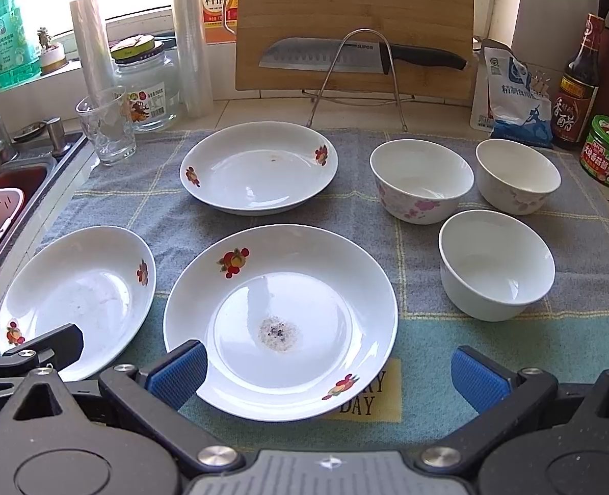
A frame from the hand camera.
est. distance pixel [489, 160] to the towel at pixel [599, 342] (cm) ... 25
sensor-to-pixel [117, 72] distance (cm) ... 50
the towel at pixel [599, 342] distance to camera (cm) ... 27
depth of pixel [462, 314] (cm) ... 31
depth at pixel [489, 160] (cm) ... 42
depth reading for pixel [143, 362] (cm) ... 28
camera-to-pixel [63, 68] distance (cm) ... 60
